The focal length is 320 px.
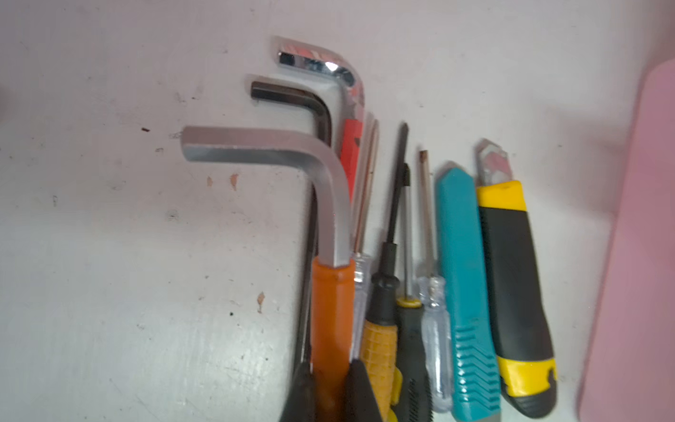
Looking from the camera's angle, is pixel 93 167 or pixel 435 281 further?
pixel 435 281

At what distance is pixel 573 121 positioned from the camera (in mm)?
222

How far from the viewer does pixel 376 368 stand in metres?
0.176

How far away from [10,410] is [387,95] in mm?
247

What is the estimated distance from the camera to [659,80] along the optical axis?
8.67 inches

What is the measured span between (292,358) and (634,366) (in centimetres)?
21.0

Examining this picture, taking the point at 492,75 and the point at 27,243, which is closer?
the point at 27,243

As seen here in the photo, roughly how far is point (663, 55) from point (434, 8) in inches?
7.12

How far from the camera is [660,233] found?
204 millimetres

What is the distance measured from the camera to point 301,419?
0.234ft

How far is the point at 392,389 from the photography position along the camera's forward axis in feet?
0.607

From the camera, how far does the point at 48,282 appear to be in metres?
0.150

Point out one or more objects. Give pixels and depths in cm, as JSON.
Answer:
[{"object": "orange-sleeved hex key", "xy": [330, 307], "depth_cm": 8.3}]

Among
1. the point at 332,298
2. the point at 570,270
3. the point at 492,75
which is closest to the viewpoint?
the point at 332,298

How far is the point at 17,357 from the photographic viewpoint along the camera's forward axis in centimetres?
14.9

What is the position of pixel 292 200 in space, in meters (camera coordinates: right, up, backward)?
(-0.026, 0.006, -0.178)

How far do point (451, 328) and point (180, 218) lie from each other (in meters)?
0.166

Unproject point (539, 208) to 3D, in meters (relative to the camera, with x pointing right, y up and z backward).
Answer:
(0.134, 0.002, -0.220)
